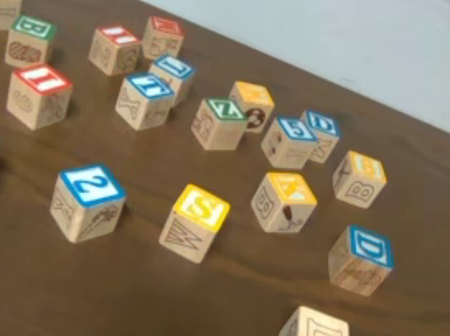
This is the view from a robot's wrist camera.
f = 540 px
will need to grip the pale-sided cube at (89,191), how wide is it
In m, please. About 0.045 metres, judging by the image.
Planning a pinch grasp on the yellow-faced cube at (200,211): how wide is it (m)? 0.028 metres or so.
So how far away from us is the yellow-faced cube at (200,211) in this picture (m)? Around 0.319 metres.
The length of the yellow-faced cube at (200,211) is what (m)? My estimate is 0.041 metres.
